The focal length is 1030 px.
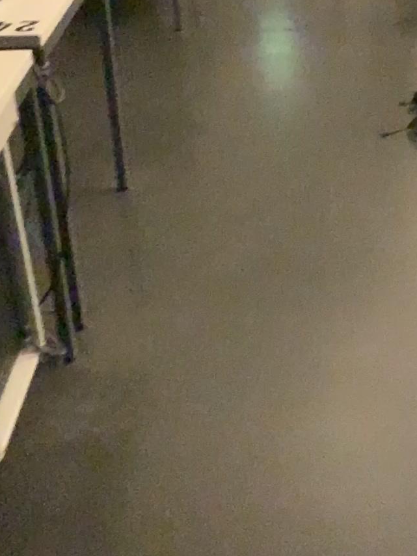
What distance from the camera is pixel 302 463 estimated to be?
205cm

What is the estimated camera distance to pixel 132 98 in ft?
12.6

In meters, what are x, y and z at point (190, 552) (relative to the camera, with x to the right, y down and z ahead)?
(-0.03, 0.49, 1.87)

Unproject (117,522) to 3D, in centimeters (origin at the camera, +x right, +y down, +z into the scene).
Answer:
(-17, 45, 194)

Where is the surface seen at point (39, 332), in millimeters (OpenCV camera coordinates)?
(-381, 123, 2351)

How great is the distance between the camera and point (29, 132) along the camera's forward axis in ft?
7.28

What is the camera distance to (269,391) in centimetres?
226

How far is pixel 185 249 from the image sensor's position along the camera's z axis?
282cm

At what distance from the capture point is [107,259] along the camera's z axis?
2.81 meters

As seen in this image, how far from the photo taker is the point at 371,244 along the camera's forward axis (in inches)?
109

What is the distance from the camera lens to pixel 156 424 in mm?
2185

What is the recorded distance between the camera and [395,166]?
3.18 metres
